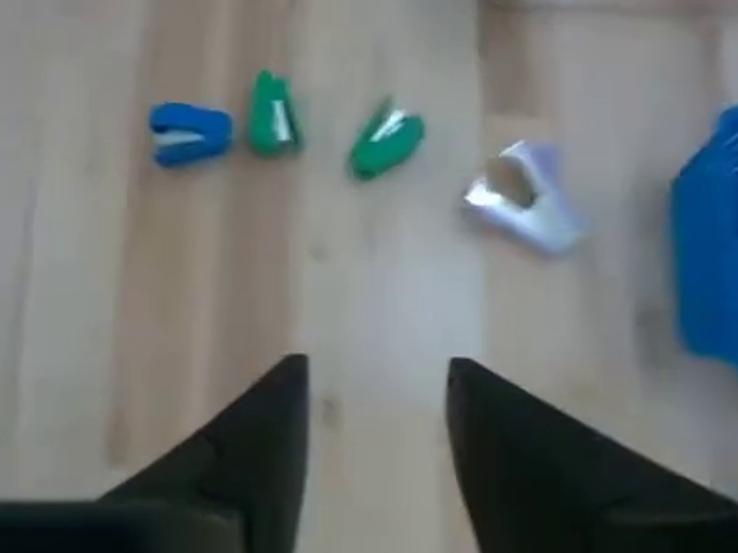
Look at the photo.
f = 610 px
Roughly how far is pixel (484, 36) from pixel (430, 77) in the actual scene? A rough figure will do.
~4 cm

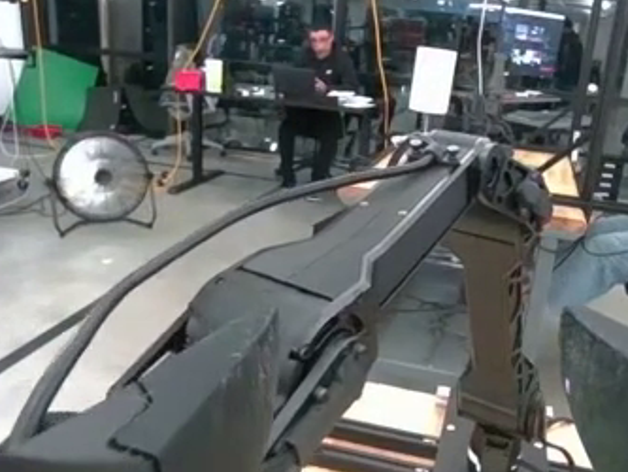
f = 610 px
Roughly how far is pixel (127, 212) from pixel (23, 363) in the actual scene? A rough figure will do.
~160 cm

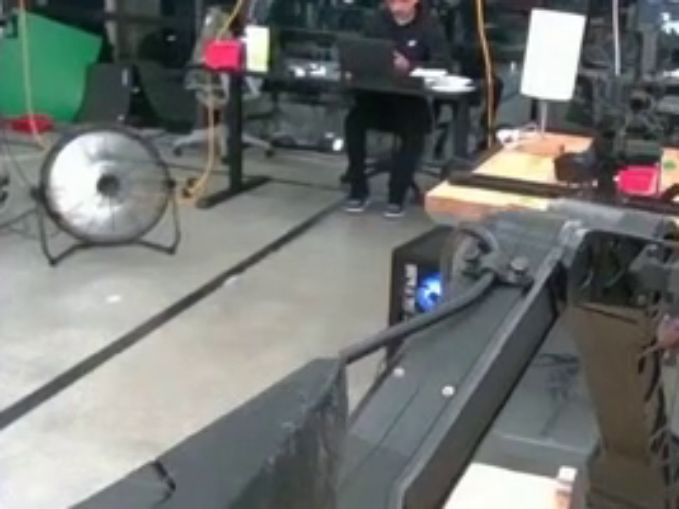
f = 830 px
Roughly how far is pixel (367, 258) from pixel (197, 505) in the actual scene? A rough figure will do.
~405 cm

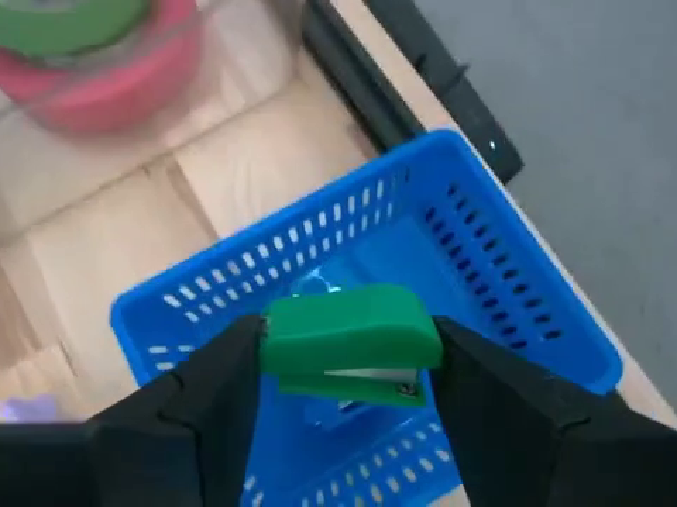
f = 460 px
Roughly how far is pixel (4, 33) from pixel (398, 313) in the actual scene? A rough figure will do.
~23 cm

